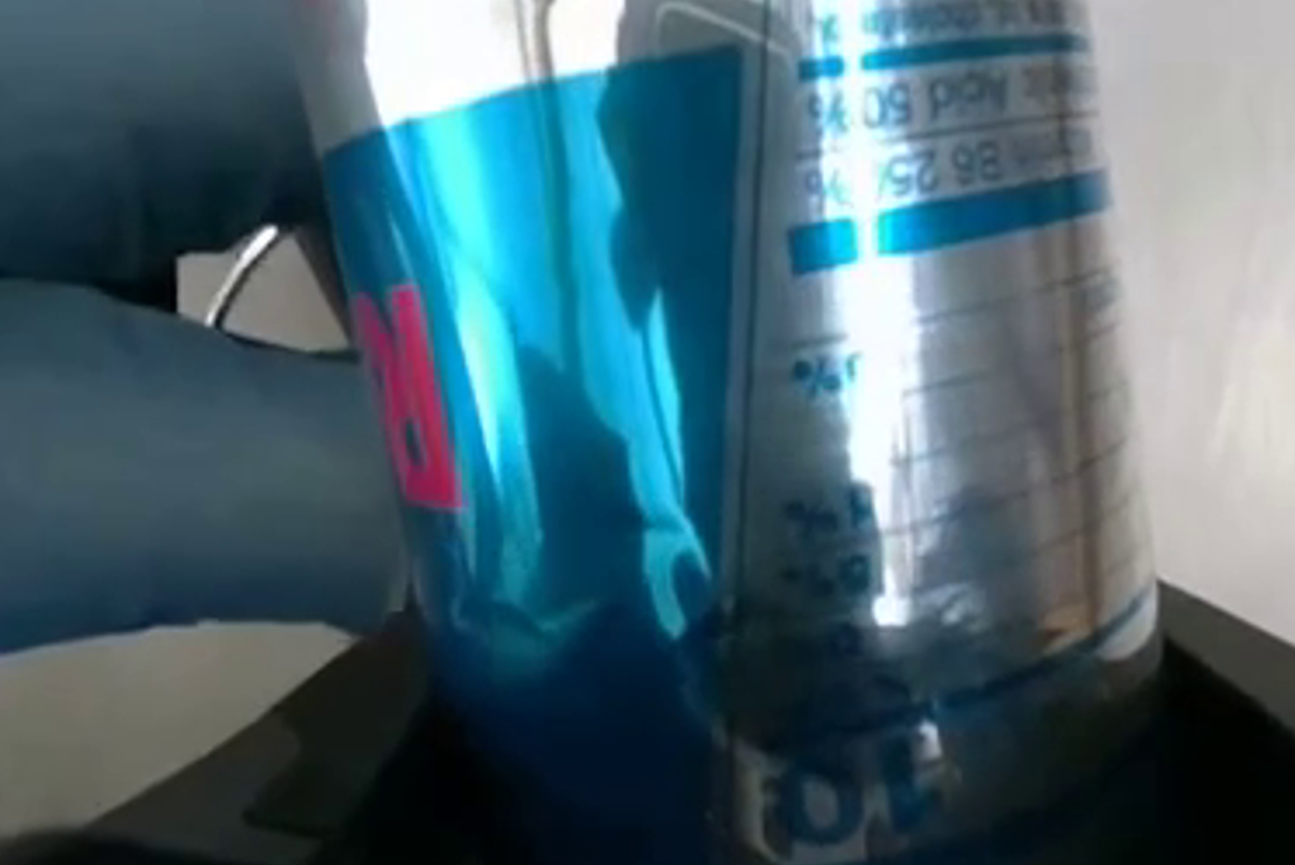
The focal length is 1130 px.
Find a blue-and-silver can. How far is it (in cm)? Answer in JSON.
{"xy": [692, 29], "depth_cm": 6.4}
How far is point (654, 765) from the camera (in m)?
0.07
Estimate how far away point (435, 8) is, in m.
0.07
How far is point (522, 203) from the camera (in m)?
0.07
